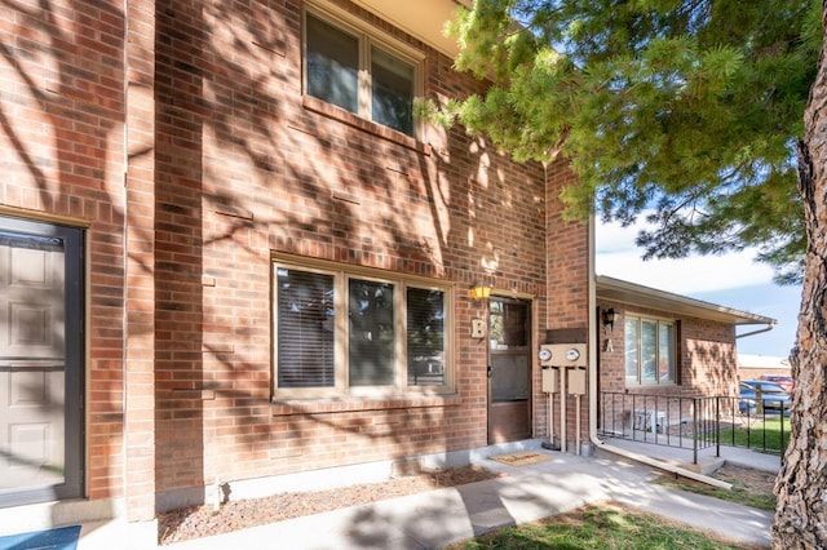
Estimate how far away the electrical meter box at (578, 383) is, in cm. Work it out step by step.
Edge pixels: (576, 368), (576, 395)
Physical size ≈ 39.8 cm
Size in the image = 395 - 368 = 27 px
Focal length ≈ 470 px
Distance from the camera = focal length · physical size / size in the image = 470 · 39.8 / 27 = 692.8 cm
